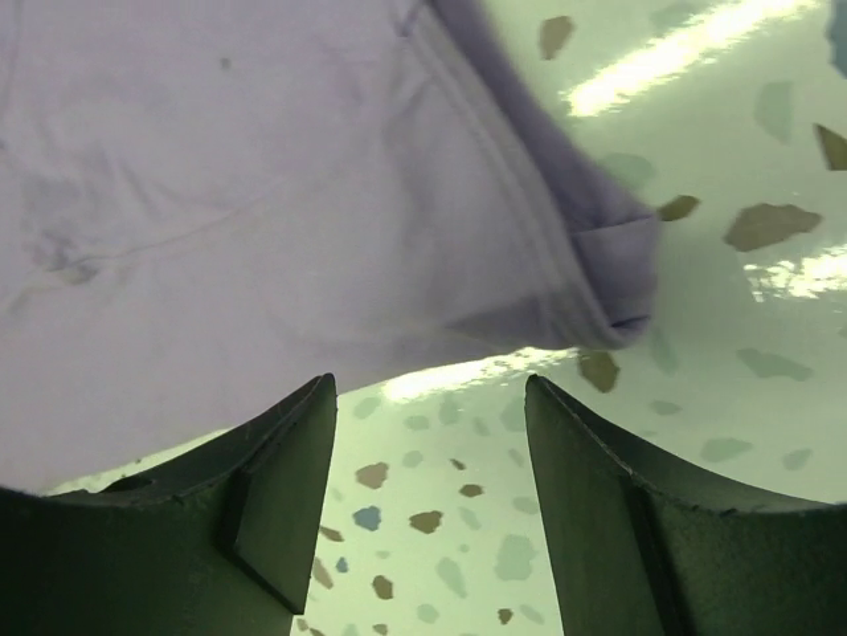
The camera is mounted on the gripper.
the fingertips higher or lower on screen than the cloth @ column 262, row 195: Lower
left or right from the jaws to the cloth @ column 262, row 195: Left
